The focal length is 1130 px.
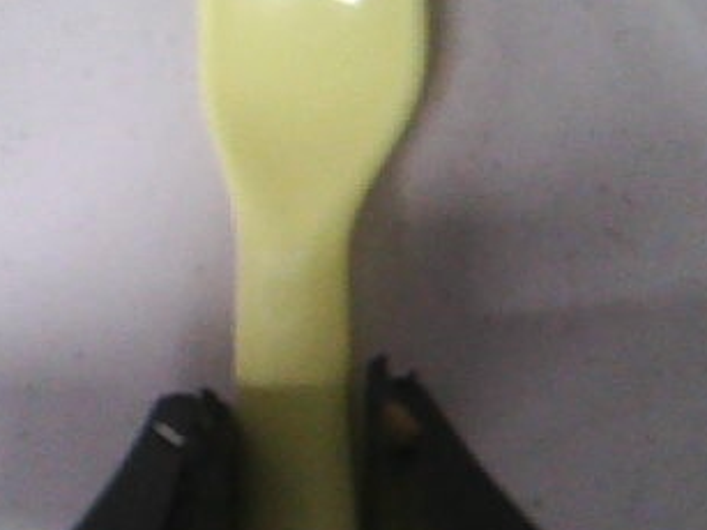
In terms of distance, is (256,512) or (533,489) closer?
(256,512)

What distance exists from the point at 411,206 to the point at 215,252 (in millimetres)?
21

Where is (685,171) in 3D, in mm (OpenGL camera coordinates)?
(36, 10, -125)

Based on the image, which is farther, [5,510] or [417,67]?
[5,510]

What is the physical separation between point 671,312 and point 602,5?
0.034 m

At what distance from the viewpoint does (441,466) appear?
9.7 centimetres

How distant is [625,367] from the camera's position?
12.8 centimetres

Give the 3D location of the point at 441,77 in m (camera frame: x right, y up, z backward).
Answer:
(0.009, 0.019, -0.116)

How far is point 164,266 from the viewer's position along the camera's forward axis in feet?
0.405

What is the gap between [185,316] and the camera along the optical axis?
0.124m

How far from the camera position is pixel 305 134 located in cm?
11.2

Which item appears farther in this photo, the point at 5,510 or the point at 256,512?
the point at 5,510

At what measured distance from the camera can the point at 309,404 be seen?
4.39 inches

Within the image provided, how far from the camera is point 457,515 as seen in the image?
0.294 ft

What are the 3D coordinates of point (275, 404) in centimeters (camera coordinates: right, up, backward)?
(-0.8, -1.3, -11.2)

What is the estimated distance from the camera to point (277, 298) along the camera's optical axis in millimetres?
113

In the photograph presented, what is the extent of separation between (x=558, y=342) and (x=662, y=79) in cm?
3.1

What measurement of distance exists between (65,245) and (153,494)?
43mm

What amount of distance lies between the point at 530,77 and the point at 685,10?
0.70 inches

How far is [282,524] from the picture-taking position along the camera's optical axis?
11.0 cm

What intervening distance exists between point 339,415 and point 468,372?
19 millimetres
